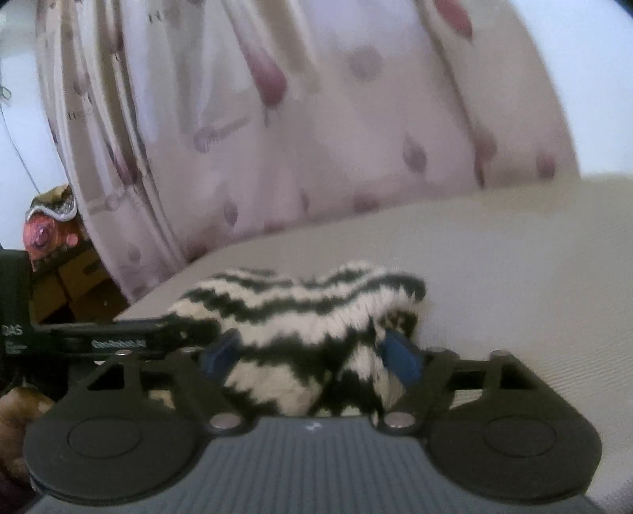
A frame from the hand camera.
The distance from the camera to the point at (x=353, y=56) is 20 inches.
Of the point at (x=339, y=67) and the point at (x=541, y=218), the camera is closer to the point at (x=541, y=218).
The point at (x=155, y=72) has a depth from the camera of 26 inches.
